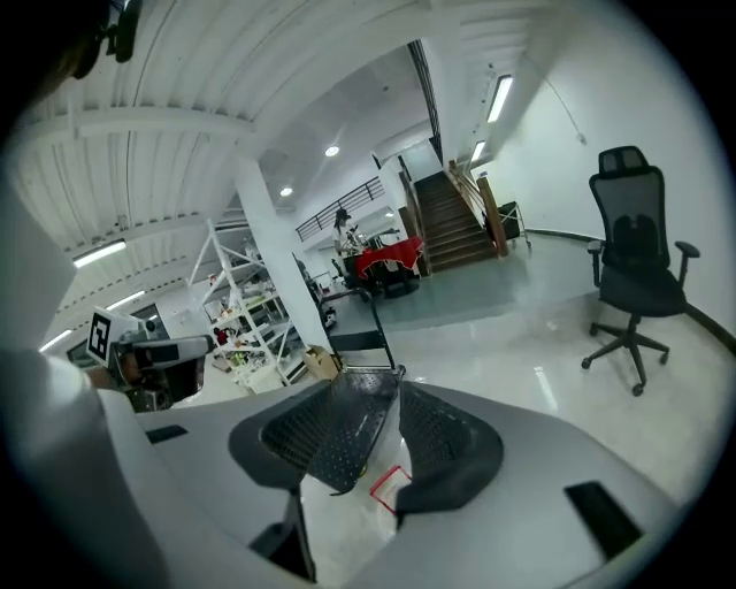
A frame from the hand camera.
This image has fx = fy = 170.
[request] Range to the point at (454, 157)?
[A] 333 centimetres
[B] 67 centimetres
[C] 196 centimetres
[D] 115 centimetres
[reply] [A] 333 centimetres
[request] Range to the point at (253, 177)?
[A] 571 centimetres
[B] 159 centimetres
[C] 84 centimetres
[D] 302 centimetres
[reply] [B] 159 centimetres
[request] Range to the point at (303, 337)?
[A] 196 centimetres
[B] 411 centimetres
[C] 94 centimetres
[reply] [A] 196 centimetres
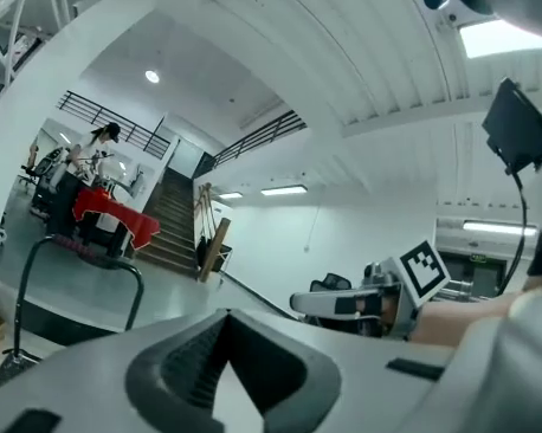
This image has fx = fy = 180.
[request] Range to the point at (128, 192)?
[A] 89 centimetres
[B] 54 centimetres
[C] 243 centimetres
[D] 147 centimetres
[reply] [C] 243 centimetres
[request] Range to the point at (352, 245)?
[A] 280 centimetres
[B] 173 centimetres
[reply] [A] 280 centimetres
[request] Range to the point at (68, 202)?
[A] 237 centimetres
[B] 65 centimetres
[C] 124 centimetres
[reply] [C] 124 centimetres
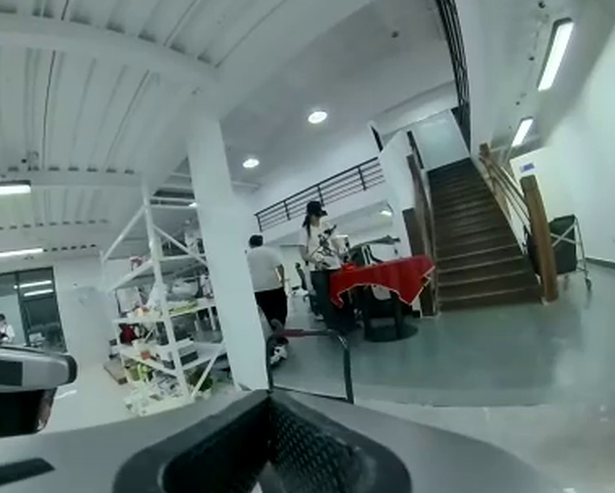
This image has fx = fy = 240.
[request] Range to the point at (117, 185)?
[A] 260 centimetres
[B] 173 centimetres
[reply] [A] 260 centimetres
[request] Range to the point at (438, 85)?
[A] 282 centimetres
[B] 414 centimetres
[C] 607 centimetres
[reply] [C] 607 centimetres
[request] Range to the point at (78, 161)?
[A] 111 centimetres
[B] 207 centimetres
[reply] [B] 207 centimetres
